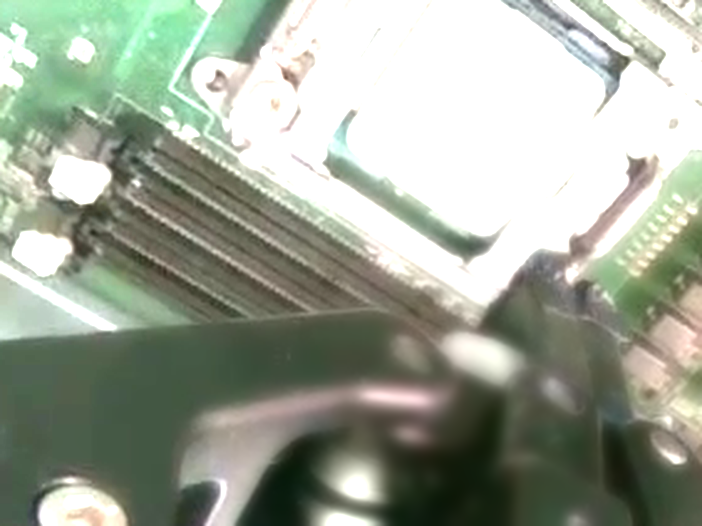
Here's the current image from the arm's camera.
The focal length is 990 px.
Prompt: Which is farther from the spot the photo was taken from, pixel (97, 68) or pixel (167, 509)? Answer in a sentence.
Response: Looking at pixel (97, 68) and pixel (167, 509), the one further back is pixel (97, 68).

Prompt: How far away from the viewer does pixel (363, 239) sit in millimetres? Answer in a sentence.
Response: Along the camera's viewing axis, pixel (363, 239) is 231 millimeters out.

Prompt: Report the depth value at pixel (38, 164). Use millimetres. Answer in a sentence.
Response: The range from the camera to pixel (38, 164) is 234 millimeters.

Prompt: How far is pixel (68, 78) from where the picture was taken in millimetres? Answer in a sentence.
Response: The z-distance from the camera to pixel (68, 78) is 224 millimeters.

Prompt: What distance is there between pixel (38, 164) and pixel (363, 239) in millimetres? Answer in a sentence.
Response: The direct distance between pixel (38, 164) and pixel (363, 239) works out to 74 millimeters.

